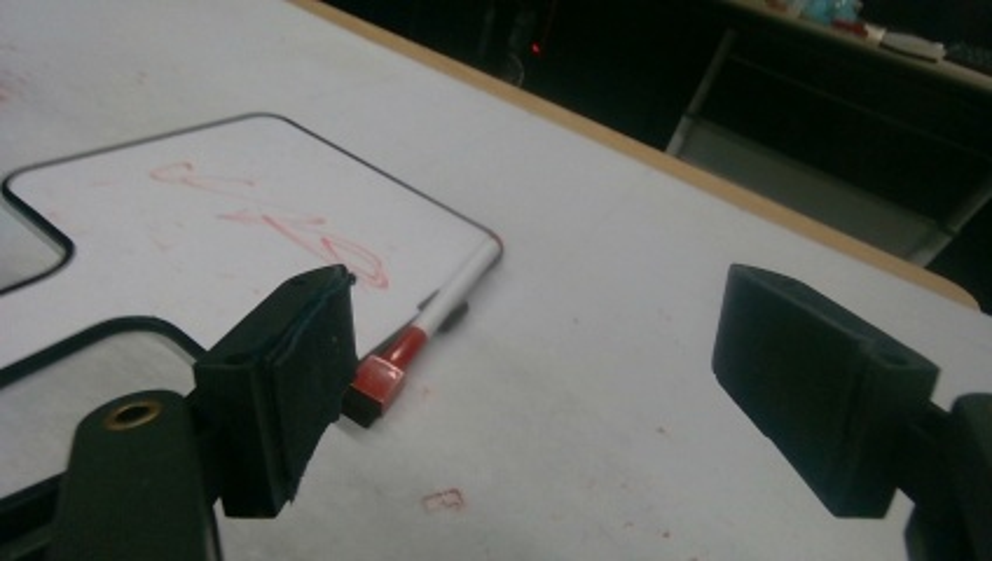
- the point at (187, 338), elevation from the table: 0.0 cm
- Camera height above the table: 16.8 cm
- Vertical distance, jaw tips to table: 9.5 cm
